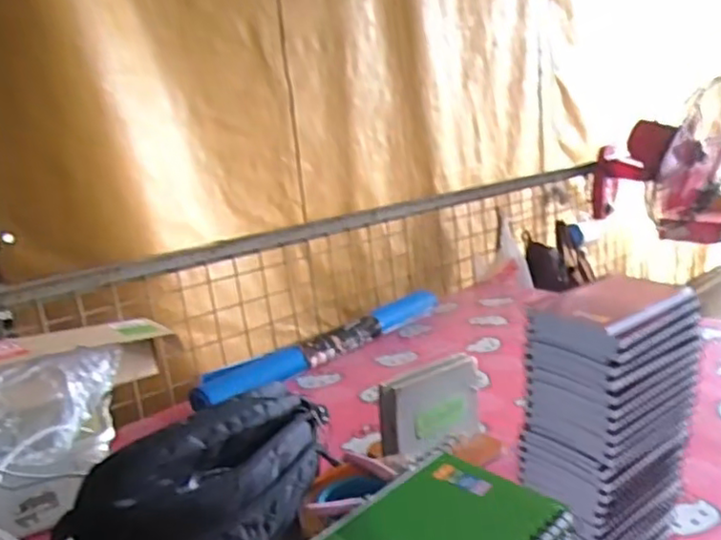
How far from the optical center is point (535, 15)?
2010 mm

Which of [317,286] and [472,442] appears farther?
[317,286]

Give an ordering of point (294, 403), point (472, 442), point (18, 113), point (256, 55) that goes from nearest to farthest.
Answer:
point (294, 403)
point (472, 442)
point (18, 113)
point (256, 55)

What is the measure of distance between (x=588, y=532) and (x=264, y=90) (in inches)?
45.04

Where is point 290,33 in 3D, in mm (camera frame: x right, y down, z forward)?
(-152, -520, 1433)

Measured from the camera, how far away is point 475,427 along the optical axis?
868 mm

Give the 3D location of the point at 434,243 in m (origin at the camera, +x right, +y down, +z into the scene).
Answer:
(0.187, -0.066, 1.625)

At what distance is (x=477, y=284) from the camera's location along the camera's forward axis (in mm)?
1652

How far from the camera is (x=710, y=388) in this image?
3.116 feet

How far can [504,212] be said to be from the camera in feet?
5.552

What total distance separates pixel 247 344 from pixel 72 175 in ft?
1.413

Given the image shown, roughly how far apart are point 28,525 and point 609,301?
70.2 cm

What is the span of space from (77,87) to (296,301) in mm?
599

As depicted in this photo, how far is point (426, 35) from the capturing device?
5.603 feet

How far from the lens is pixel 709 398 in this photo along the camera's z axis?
3.009ft

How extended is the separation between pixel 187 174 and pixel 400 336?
1.726ft

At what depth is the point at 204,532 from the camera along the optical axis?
589 millimetres

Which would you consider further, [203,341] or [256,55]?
[256,55]

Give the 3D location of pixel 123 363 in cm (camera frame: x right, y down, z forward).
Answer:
(-30.3, 12.0, 85.4)

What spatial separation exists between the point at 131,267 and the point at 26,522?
445 mm

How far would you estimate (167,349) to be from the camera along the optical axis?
113.7 cm

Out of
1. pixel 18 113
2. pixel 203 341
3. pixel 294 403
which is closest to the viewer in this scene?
pixel 294 403
